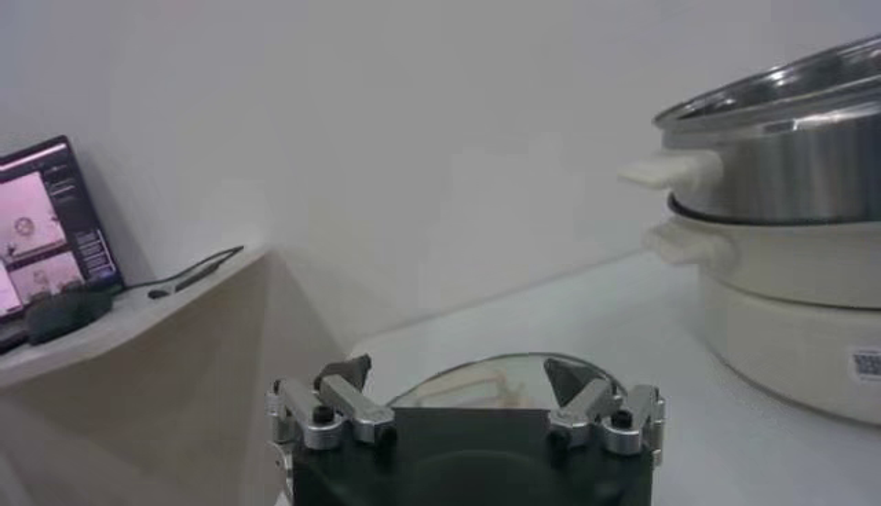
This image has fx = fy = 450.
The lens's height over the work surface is 27.0 centimeters.
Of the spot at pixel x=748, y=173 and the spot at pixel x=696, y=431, the spot at pixel x=748, y=173 is higher.
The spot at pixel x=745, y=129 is 21.2 centimeters above the work surface.
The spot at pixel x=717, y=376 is 0.0 centimeters above the work surface.
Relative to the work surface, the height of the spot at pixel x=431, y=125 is 28.3 centimeters.
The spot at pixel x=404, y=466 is 19.7 centimeters above the work surface.
